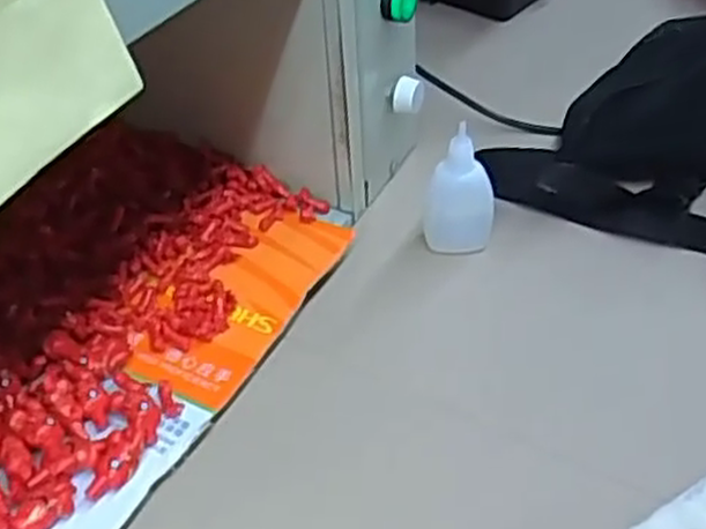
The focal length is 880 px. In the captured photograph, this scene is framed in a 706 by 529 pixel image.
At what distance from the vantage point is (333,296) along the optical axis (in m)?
0.543

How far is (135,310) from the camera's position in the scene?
0.533 metres

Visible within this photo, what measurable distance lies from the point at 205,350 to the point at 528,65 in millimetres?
528

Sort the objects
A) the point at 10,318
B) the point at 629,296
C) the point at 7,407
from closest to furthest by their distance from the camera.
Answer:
the point at 7,407 → the point at 10,318 → the point at 629,296

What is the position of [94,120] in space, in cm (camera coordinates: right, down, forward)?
(-9.8, -5.5, 33.2)

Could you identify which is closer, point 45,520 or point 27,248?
point 45,520

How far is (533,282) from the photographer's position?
58.1 cm

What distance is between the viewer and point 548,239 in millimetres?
597

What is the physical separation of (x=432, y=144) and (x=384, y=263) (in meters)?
0.144

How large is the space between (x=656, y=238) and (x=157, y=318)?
12.94 inches

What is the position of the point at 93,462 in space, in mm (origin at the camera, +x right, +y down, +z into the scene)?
(-128, 97, 445)

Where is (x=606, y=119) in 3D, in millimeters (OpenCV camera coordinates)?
(178, -102, 604)

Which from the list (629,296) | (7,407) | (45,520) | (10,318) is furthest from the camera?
(629,296)

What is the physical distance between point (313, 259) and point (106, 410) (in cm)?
15.7

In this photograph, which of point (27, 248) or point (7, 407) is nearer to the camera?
point (7, 407)

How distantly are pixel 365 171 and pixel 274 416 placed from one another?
0.214 m

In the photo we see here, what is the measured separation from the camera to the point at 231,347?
509mm

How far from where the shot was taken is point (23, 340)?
1.650 ft

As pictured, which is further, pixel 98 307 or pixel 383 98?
pixel 383 98

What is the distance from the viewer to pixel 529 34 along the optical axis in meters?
0.894

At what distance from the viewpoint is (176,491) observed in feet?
1.460

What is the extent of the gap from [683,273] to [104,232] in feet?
1.226

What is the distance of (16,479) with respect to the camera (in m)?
0.432
